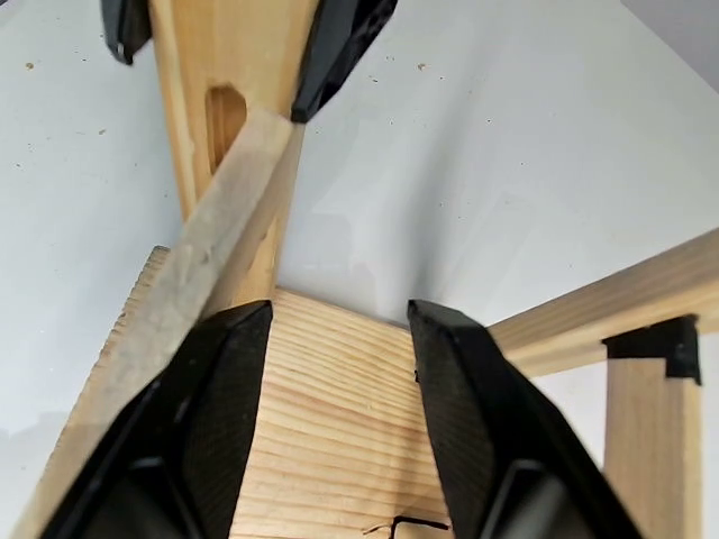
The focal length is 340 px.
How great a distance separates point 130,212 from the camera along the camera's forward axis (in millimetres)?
199

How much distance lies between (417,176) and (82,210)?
0.733 feet

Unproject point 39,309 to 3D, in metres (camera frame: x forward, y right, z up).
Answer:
(0.172, -0.158, -0.011)

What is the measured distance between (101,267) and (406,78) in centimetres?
27.4

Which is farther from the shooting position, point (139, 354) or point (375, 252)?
point (375, 252)

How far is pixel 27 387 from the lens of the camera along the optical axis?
6.26 inches

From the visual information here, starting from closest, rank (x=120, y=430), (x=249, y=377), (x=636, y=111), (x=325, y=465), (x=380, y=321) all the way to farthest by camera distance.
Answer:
(x=120, y=430) → (x=249, y=377) → (x=325, y=465) → (x=380, y=321) → (x=636, y=111)

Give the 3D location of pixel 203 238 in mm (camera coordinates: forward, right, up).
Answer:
(82, -35, 12)

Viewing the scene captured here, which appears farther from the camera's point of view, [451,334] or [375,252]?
[375,252]

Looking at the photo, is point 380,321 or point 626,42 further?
point 626,42

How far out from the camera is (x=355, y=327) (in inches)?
7.97

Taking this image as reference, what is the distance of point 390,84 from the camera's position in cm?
28.9

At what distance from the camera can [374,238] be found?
0.25m

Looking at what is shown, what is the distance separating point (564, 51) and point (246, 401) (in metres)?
0.51

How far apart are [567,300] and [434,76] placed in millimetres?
255

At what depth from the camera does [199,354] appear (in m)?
0.07

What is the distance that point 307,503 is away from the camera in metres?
0.17

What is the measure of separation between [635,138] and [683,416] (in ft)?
1.38

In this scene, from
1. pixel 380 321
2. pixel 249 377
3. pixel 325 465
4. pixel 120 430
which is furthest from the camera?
pixel 380 321

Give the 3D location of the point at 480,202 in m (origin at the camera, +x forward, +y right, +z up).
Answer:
(0.288, 0.109, 0.073)

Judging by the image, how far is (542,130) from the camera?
34.0 centimetres

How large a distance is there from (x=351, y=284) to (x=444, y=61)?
0.24 m

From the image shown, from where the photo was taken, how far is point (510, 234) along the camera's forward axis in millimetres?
290
